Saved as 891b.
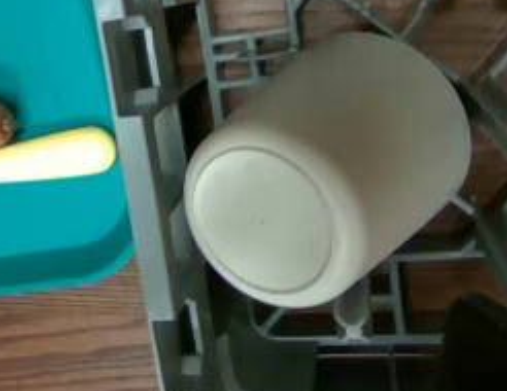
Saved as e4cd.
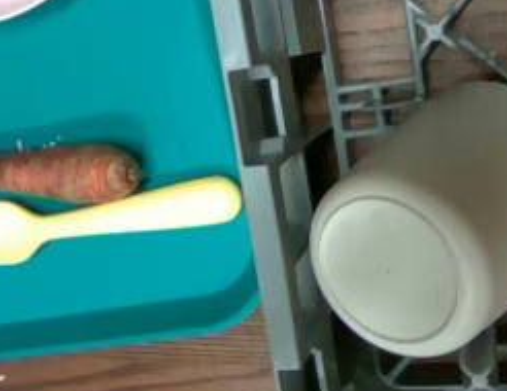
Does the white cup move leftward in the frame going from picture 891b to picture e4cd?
no
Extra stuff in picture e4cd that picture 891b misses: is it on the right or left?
left
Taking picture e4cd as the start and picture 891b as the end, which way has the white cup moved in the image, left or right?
left
